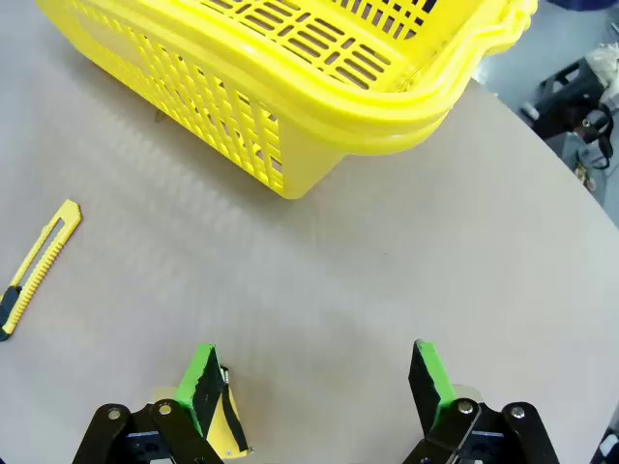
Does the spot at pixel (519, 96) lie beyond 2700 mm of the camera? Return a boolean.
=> false
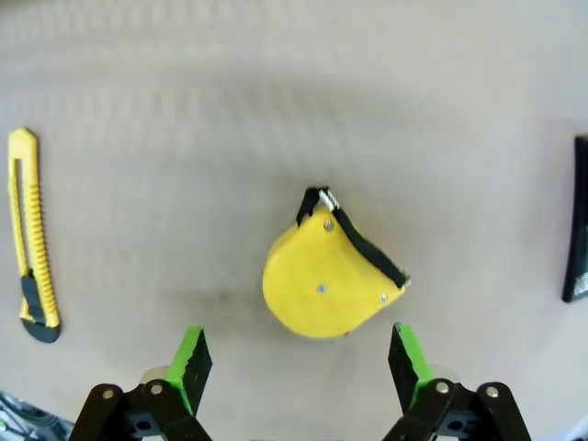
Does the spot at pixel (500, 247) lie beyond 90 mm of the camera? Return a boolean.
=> true
